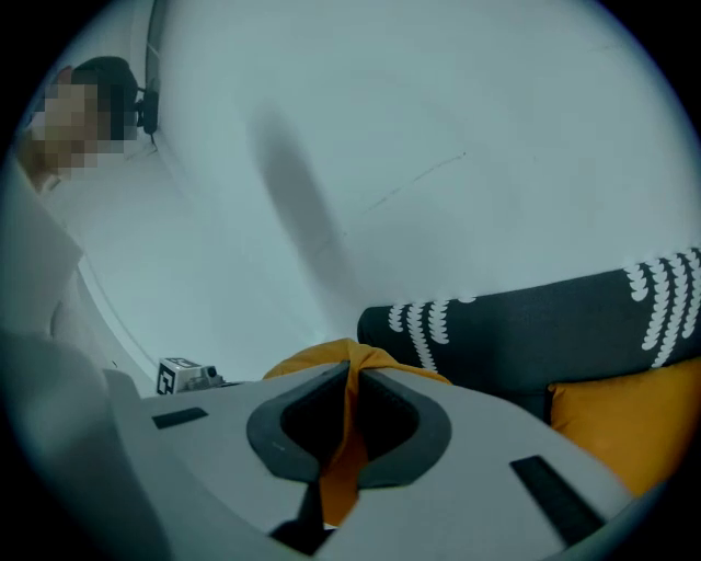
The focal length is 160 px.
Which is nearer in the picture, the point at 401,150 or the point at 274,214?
the point at 401,150

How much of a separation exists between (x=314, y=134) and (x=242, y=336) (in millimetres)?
1020

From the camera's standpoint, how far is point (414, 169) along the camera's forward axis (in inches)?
10.12

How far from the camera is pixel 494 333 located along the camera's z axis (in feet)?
0.959

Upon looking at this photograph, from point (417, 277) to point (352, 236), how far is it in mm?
206

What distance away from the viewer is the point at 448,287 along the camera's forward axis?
1.217 ft

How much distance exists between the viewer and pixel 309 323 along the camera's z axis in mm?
872

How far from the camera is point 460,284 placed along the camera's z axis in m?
0.347

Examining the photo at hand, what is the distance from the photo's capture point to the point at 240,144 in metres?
0.413

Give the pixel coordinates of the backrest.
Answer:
(526, 330)

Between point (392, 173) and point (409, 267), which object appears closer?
point (392, 173)

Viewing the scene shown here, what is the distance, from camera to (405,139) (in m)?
0.230

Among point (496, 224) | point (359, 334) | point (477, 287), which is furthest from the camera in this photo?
point (359, 334)

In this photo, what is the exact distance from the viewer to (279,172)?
424 millimetres

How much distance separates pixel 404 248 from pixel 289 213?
0.390 meters

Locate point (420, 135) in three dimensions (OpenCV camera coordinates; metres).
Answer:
(0.112, -0.246, 0.213)

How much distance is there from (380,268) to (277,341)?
80.7cm

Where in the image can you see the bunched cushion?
(329,353)

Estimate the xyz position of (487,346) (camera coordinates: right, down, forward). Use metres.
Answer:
(0.313, 0.152, 0.308)
